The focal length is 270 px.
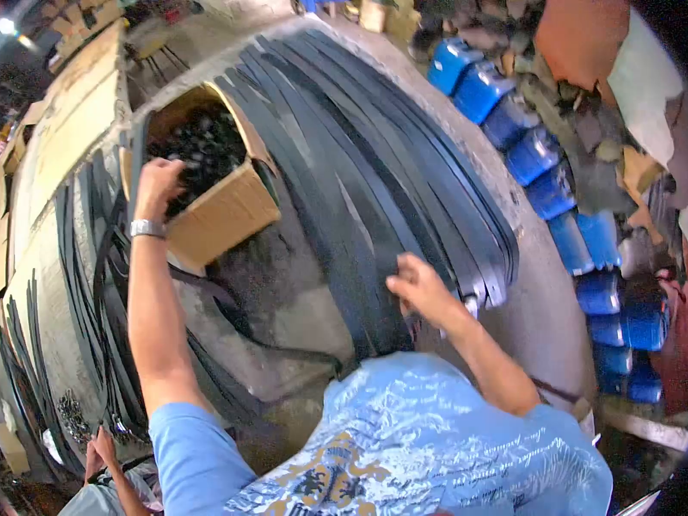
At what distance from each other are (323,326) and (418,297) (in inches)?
10.82

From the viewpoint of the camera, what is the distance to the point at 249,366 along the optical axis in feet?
1.901

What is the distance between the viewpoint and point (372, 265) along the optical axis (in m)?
0.591

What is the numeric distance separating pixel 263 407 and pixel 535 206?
1.870 m

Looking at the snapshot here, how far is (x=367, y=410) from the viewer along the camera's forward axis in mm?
274

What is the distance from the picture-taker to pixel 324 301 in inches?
23.12

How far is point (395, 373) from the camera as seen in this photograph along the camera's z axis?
38.1 centimetres

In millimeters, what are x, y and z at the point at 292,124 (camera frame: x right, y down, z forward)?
(-136, -375, 661)

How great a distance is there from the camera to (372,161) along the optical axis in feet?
2.076

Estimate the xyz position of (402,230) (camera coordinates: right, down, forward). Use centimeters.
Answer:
(13.7, -6.4, 60.3)

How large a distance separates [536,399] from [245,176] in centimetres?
57.3

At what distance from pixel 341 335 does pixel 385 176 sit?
0.391 meters

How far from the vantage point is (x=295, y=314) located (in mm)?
589

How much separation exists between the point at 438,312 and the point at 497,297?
0.367 meters

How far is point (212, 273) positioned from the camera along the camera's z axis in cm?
62.3

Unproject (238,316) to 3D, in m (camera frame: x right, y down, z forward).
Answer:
(-0.258, 0.144, 0.603)

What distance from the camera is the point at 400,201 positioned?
0.615 metres

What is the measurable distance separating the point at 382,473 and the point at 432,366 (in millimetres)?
229
